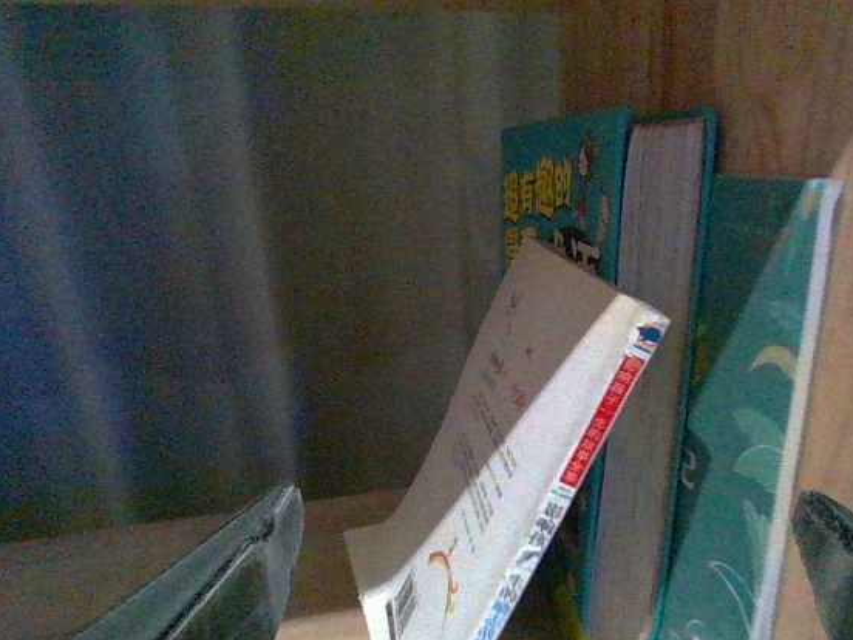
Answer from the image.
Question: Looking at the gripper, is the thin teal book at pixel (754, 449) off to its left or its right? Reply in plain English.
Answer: Pretty sure it's right.

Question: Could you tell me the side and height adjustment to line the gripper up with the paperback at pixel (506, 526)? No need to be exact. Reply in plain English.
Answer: Needs 0 cm to the left and 9 cm down to point at the paperback at pixel (506, 526).

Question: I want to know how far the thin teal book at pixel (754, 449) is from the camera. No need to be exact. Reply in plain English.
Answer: Somewhere near 22 cm.

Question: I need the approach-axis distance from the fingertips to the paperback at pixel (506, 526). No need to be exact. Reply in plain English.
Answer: Roughly 9 cm ahead of the tips.

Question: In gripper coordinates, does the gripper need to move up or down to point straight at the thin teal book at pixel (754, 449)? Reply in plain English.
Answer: In the tool frame, the vertical direction toward the thin teal book at pixel (754, 449) is down.

